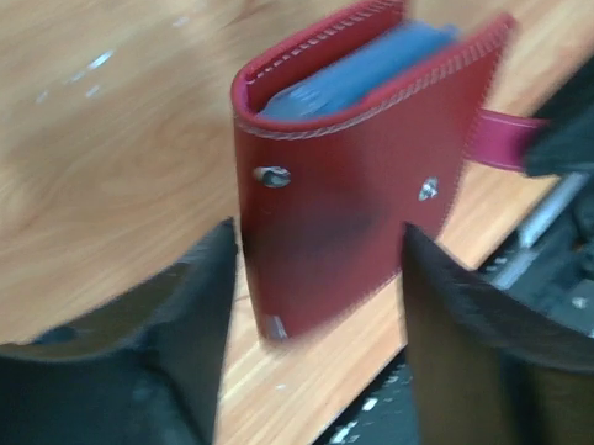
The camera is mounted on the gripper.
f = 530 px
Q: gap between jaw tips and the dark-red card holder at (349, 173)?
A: approx 3.0 centimetres
